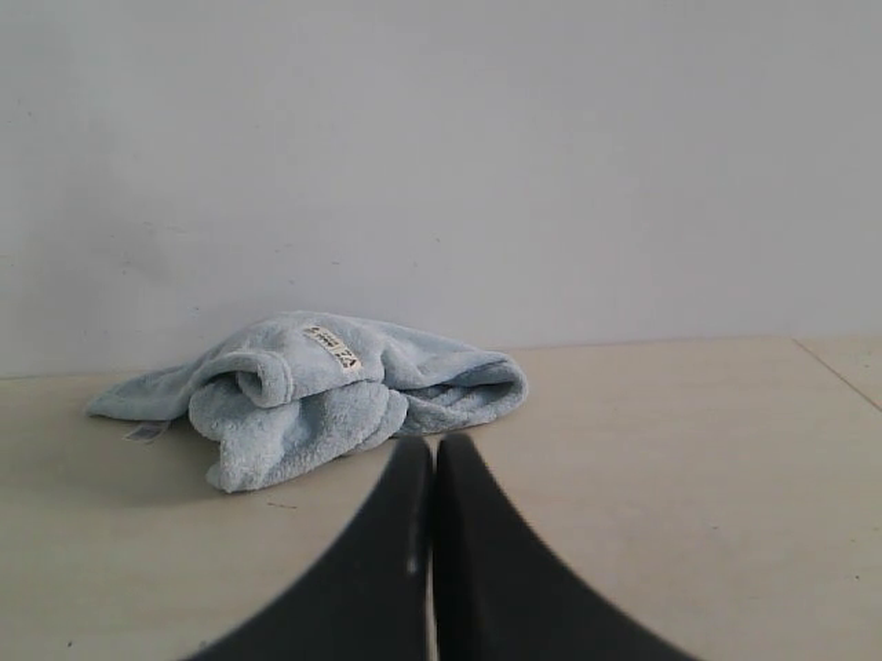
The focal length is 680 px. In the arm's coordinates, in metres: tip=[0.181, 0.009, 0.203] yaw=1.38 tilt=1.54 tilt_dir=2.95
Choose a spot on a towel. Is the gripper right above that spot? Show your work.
Towel: at (308, 389)
Spot straight below the gripper: below the picture
Offset right in the picture ~ -0.099 m
Offset up in the picture ~ 0.320 m
Picture right, in the arm's axes = (cos(yaw), sin(yaw)) = (cos(1.38), sin(1.38)) = (0.190, 0.982)
Picture up, in the arm's axes = (-sin(yaw), cos(yaw)) = (-0.982, 0.190)
Move = offset right * picture right + offset up * picture up = -0.099 * (0.190, 0.982) + 0.320 * (-0.982, 0.190) = (-0.333, -0.036) m
Goal = tip + move = (0.181, 0.009) + (-0.333, -0.036) = (-0.152, -0.027) m
Length of the move = sqrt((-0.333)**2 + (-0.036)**2) = 0.335 m
Lined up (within 0.02 m)? 0.335 >= 0.02, so no
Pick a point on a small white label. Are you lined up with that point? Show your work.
Small white label: at (323, 336)
Spot straight below the gripper: below the picture
Offset right in the picture ~ -0.094 m
Offset up in the picture ~ 0.373 m
Picture right, in the arm's axes = (cos(yaw), sin(yaw)) = (cos(1.38), sin(1.38)) = (0.190, 0.982)
Picture up, in the arm's axes = (-sin(yaw), cos(yaw)) = (-0.982, 0.190)
Move = offset right * picture right + offset up * picture up = -0.094 * (0.190, 0.982) + 0.373 * (-0.982, 0.190) = (-0.384, -0.021) m
Goal = tip + move = (0.181, 0.009) + (-0.384, -0.021) = (-0.203, -0.012) m
Length of the move = sqrt((-0.384)**2 + (-0.021)**2) = 0.385 m
Lined up (within 0.02 m)? 0.385 >= 0.02, so no
